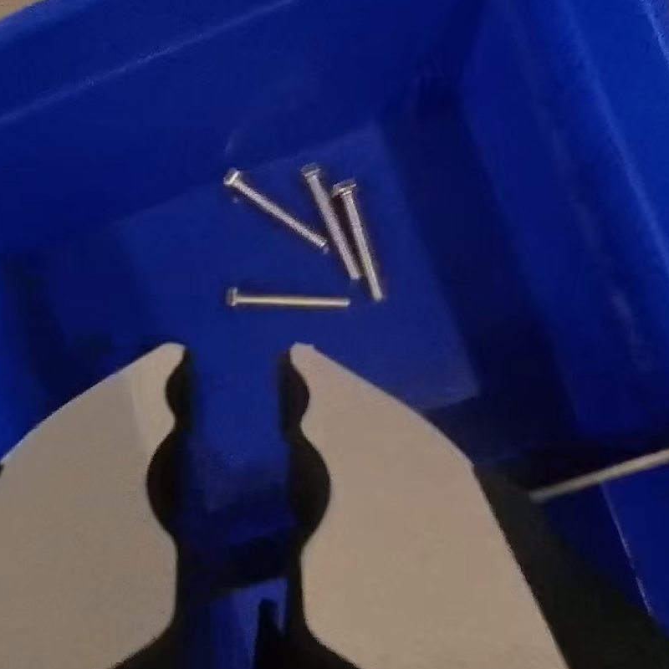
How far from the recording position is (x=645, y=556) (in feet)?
0.75

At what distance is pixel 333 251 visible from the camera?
25.4 centimetres

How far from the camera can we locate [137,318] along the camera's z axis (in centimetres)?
25.0

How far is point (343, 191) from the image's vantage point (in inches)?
9.85

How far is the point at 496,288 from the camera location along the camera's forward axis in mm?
251

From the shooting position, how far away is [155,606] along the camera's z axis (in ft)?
0.23
